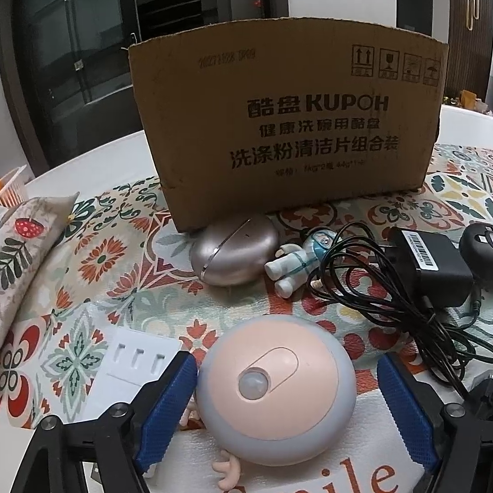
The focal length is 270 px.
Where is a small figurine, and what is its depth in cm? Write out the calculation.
Location: (294, 261)
Edges: (274, 286), (322, 229)
Apparent size = sqrt((322 - 274)^2 + (286 - 229)^2) = 75 px
Physical size: about 4.5 cm
Distance from the camera = focal length * physical size / apparent size = 270 * 4.5 / 75 = 16.2 cm
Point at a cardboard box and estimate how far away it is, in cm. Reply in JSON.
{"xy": [259, 115], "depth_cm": 14.6}
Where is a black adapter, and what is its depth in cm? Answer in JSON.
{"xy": [432, 269], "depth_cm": 13.1}
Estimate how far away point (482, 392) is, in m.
0.10
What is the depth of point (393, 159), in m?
0.20
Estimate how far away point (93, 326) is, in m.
0.16
